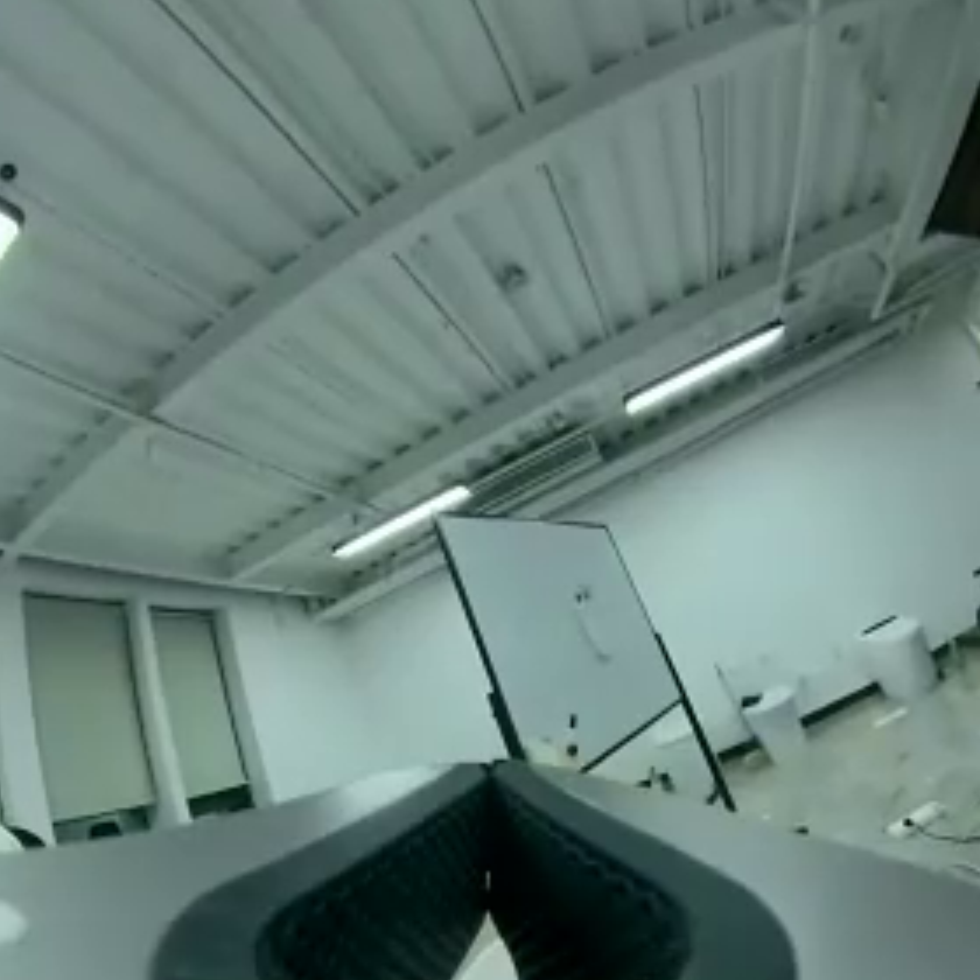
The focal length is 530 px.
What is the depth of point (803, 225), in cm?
274.1
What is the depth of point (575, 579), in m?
2.05
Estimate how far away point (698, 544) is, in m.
4.13
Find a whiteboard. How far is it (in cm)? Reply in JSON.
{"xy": [572, 631], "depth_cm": 182.2}
